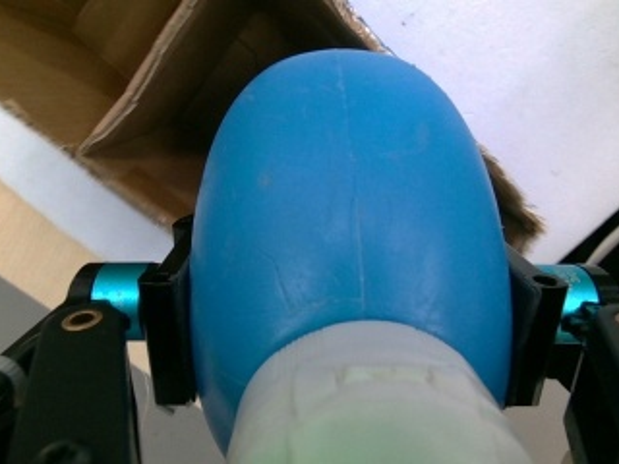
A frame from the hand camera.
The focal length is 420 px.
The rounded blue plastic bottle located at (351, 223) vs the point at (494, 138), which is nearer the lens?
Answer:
The rounded blue plastic bottle located at (351, 223).
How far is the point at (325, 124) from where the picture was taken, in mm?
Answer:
Approximately 82 millimetres.
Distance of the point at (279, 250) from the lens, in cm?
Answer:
Approximately 7 centimetres.
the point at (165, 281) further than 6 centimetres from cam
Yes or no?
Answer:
Yes.
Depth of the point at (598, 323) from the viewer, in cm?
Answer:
Approximately 7 centimetres.
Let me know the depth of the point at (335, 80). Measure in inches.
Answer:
Approximately 3 inches.
